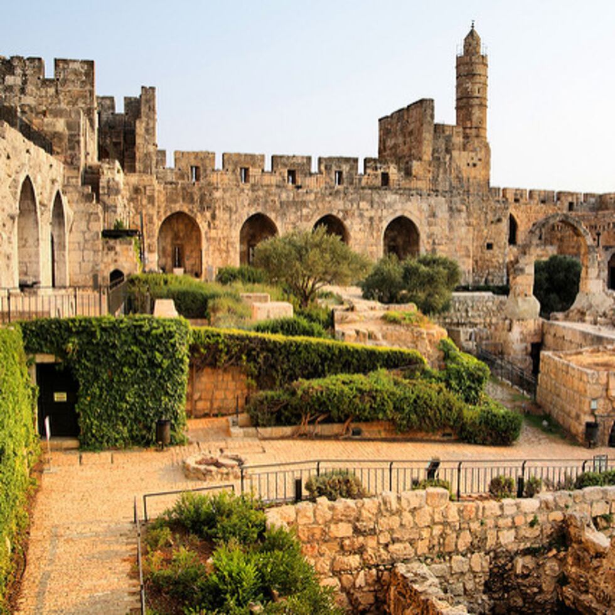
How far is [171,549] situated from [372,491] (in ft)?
11.2

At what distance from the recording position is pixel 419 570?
27.8 ft

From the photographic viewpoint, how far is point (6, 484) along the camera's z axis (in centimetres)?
729

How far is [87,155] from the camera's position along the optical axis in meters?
20.1

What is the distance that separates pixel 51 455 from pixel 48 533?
3333 mm

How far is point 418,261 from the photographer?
26016 millimetres

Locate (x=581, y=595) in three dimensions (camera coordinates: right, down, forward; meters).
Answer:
(3.65, 3.85, 9.23)

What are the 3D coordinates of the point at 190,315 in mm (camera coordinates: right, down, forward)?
(-3116, 226, 18438)

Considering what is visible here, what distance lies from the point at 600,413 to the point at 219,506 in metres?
9.02

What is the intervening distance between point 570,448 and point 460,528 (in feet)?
17.9

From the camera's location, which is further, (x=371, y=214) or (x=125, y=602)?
(x=371, y=214)

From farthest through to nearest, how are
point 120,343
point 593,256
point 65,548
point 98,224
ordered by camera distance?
1. point 593,256
2. point 98,224
3. point 120,343
4. point 65,548

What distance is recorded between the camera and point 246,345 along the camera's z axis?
13.8 meters

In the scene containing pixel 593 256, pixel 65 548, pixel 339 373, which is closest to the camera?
pixel 65 548

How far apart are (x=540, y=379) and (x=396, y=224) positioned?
15578mm

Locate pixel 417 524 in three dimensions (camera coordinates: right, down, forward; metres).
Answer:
(1.41, 2.78, 8.89)

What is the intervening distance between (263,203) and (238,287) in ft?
26.7

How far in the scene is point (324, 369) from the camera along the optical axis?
14.3m

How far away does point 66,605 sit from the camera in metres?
6.50

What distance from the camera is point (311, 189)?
91.6 ft

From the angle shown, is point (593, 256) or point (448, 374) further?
point (593, 256)

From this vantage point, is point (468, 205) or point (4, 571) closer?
point (4, 571)

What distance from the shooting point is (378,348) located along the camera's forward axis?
14.7 metres
